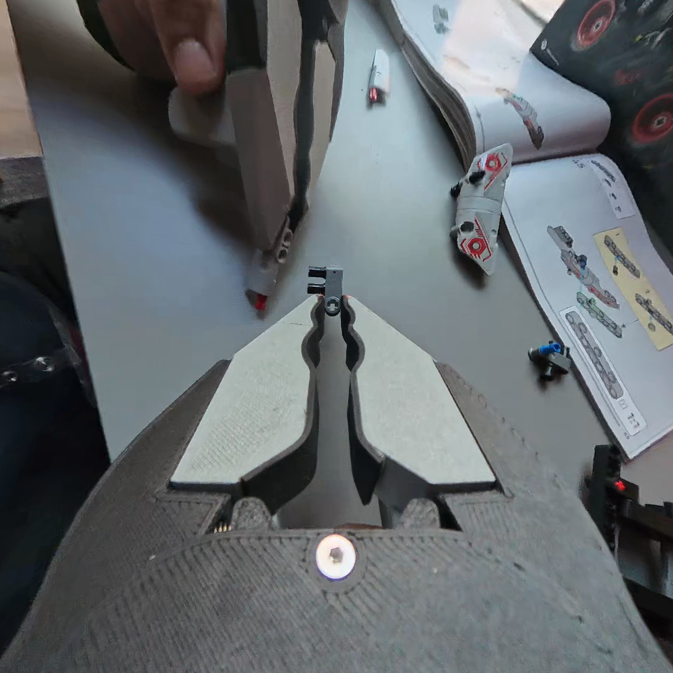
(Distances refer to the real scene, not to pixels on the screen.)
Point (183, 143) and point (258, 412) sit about 0.170 m from each other.
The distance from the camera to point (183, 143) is 0.177 m.
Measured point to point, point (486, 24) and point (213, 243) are 0.309 m apart.
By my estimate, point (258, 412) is 0.079 m from the camera.
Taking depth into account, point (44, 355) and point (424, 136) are 0.290 m apart.
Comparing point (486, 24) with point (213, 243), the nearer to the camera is point (213, 243).
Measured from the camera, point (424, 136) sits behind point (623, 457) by 0.038 m.
